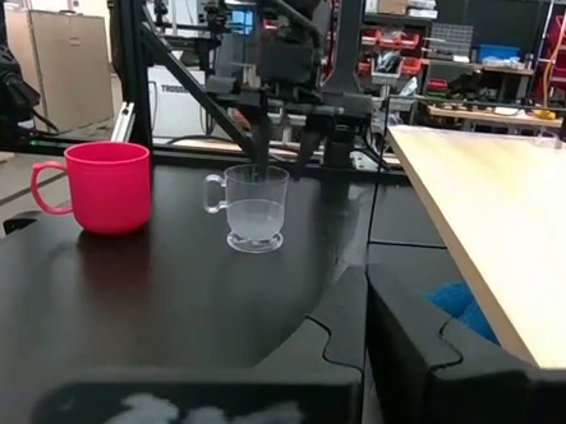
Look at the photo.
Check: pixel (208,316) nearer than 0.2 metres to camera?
No.
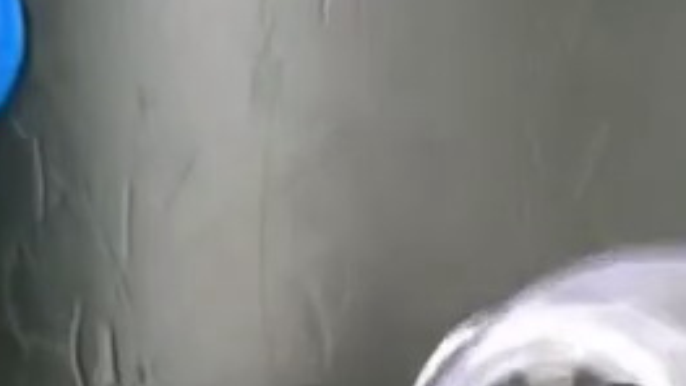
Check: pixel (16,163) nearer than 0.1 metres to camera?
No.
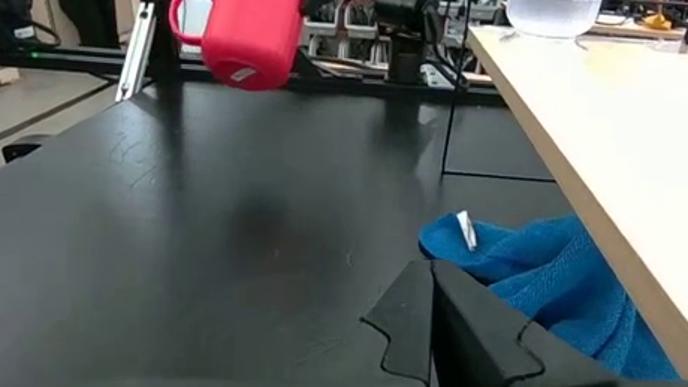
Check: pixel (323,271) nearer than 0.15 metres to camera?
No.
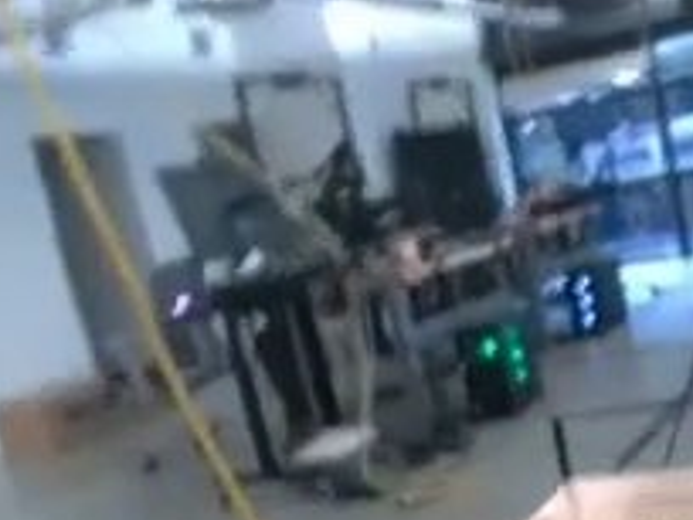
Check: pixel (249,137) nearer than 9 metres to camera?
Yes.
